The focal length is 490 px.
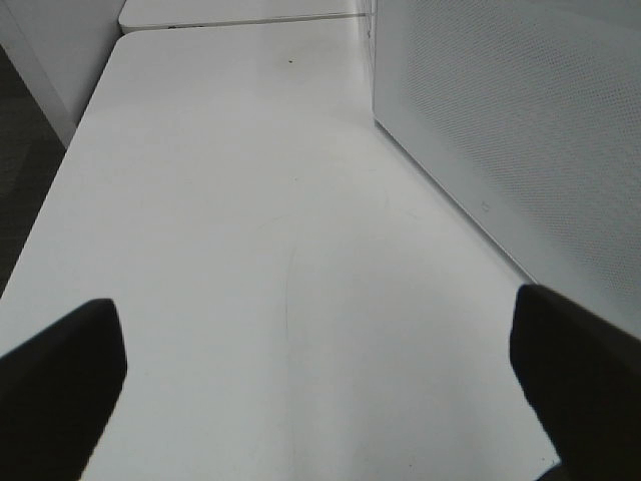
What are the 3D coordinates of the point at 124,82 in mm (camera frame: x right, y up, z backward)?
(-246, 172, -631)

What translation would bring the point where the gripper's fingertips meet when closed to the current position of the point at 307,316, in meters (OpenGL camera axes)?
(-0.009, -0.049, -0.287)

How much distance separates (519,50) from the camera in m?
0.317

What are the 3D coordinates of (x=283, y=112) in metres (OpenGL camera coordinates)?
(-0.040, 0.122, -0.573)

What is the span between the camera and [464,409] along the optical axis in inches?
13.95

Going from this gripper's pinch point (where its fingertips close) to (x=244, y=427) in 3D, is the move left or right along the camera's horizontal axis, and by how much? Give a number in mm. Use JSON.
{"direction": "left", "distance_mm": 53}

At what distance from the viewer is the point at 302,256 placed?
0.446m

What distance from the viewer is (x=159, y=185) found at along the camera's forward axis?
512 mm

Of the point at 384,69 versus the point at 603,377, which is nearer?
the point at 603,377

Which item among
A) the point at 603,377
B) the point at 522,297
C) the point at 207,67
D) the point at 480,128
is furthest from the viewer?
the point at 207,67

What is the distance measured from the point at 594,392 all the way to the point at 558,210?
0.278 metres

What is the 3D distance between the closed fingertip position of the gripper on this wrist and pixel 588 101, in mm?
246

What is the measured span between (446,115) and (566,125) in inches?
4.84

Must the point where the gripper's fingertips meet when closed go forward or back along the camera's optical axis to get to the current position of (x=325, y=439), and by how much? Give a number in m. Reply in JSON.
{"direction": "forward", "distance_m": 0.227}

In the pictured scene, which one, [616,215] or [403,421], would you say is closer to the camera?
[616,215]

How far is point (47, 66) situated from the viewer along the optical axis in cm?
54.0

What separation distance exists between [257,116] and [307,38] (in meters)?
0.166

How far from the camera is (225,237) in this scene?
464mm

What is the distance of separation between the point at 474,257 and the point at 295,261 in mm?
157

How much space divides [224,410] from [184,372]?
0.046 meters

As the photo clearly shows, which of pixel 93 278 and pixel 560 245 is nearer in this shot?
pixel 560 245

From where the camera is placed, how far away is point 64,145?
2.011ft

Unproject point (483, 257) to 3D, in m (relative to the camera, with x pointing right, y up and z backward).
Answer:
(0.144, -0.034, -0.433)

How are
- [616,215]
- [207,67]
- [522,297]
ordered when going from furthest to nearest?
[207,67], [616,215], [522,297]

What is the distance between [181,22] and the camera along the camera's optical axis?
0.710 meters

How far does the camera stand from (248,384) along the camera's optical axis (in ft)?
1.231

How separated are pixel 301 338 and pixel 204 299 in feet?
0.305
